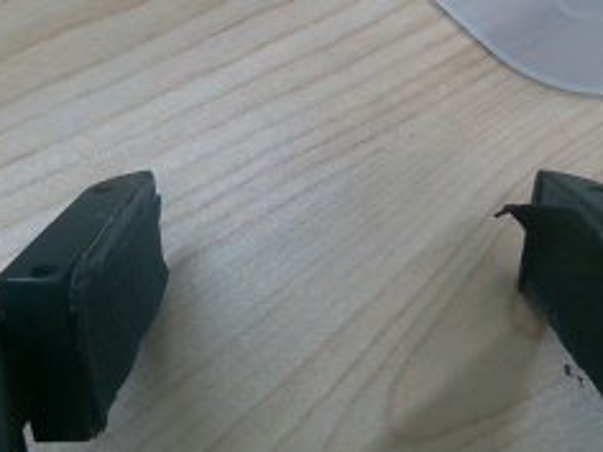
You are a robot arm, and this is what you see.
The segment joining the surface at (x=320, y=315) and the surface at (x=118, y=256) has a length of 0.043 m.
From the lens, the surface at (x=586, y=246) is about 0.080 m away.
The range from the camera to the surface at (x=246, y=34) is 0.133 m.
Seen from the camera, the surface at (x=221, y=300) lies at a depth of 0.107 m.
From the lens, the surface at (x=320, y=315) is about 0.105 m away.
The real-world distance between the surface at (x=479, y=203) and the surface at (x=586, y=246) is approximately 0.037 m.
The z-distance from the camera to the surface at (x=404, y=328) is 0.105 m.
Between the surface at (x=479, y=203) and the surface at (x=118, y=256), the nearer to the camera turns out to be the surface at (x=118, y=256).
